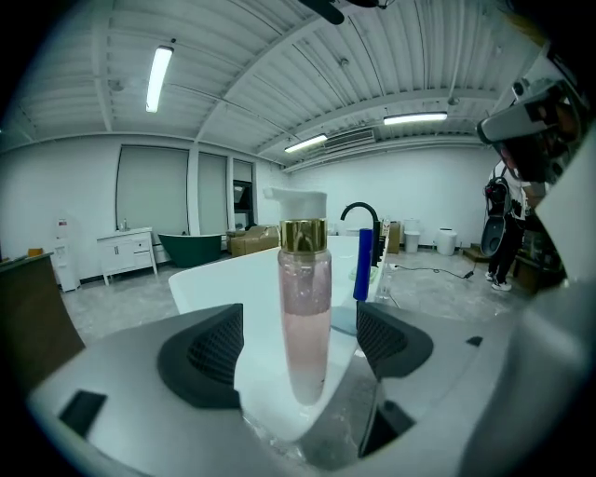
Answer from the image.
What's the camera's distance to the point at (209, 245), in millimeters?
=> 2516 mm.
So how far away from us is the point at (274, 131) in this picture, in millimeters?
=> 2813 mm.
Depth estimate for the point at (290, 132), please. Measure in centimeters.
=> 266.1 cm.
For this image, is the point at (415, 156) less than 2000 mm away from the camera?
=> No.
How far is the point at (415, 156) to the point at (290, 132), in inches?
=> 122.8 in.
